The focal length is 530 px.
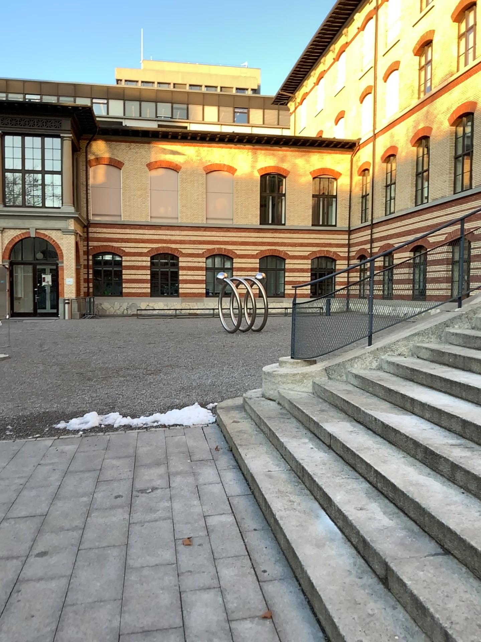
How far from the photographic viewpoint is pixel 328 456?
13.1ft

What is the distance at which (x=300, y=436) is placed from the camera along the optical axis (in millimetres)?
4582

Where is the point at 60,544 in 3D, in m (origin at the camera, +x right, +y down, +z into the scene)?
(-1.13, 1.45, 3.36)

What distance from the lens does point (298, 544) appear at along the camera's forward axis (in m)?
3.04

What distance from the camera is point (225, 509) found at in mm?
3799

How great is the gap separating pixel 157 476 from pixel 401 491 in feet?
6.76

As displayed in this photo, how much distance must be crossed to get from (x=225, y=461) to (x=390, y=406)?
4.95 feet

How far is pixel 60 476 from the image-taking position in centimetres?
433

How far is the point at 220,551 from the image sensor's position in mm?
3219

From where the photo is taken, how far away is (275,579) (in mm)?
2908

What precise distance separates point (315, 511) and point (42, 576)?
1.67 meters

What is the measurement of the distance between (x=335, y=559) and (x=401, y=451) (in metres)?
1.08

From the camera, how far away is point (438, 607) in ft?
7.18

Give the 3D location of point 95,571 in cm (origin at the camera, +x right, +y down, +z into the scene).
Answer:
(-83, 148, 305)

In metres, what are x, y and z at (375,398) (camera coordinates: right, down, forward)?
(1.23, 0.76, 4.79)

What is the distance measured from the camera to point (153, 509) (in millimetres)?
3877
